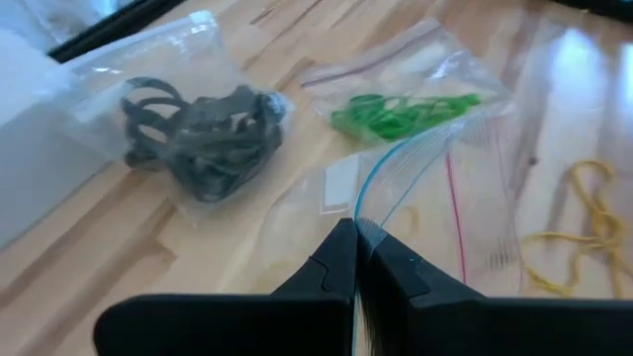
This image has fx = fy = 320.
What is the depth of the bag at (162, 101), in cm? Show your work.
True size: about 14.9 cm
Edges: (111, 43), (241, 189)
Apparent size = sqrt((241 - 111)^2 + (189 - 43)^2) = 195 px
Depth = focal length * true size / apparent size = 320 * 14.9 / 195 = 24.5 cm
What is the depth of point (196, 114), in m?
0.240
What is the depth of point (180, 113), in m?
0.240
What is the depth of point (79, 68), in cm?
22.5
